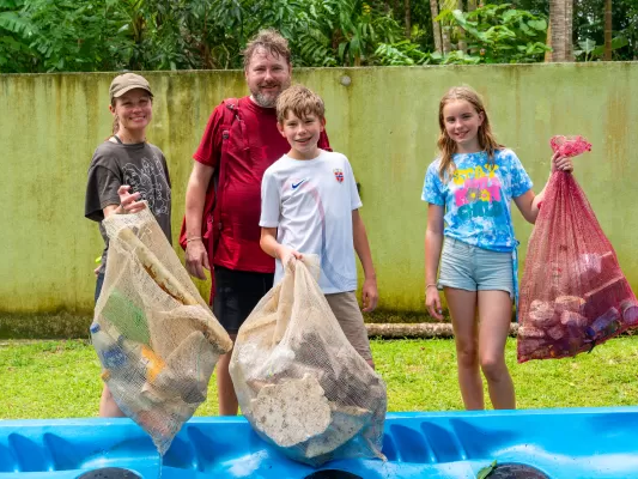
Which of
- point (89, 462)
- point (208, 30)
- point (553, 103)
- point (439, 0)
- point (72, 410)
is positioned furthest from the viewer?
point (439, 0)

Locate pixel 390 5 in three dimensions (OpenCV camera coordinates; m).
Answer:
(0.94, -3.05, 12.18)

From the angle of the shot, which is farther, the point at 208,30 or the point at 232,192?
the point at 208,30

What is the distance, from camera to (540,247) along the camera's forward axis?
3688mm

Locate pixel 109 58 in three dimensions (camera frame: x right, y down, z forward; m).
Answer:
(-1.74, -1.50, 7.77)

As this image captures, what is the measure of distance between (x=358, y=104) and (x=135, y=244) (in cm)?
349

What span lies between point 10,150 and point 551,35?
4734 mm

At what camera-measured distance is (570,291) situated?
144 inches

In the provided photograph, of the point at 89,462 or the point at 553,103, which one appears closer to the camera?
the point at 89,462

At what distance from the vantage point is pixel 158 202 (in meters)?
3.77

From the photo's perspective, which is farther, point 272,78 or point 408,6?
point 408,6

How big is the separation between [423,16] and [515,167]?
29.6 feet

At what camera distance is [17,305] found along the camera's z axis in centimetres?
659

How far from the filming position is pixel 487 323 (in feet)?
11.9

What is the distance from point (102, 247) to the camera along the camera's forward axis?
6560mm

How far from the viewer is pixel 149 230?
328cm

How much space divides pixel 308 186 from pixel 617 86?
3.47m

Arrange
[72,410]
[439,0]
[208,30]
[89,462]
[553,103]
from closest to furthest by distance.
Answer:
[89,462] → [72,410] → [553,103] → [208,30] → [439,0]

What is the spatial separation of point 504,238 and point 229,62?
4601 mm

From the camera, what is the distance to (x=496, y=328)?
361 cm

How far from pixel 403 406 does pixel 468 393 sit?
1.07 metres

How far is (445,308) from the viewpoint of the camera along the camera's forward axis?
6421 millimetres

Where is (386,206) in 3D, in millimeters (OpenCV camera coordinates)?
(462, -227, 6437)
